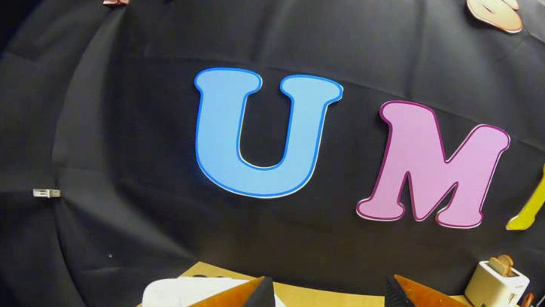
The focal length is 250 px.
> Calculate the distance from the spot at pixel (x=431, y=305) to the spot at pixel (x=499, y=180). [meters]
0.609 meters
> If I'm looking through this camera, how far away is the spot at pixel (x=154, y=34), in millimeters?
562 millimeters
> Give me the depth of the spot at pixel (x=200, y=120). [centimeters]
55.9 centimeters
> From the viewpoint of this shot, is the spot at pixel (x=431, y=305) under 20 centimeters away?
Yes
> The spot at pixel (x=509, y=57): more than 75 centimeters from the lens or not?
No
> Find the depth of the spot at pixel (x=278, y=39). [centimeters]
50.7 centimeters
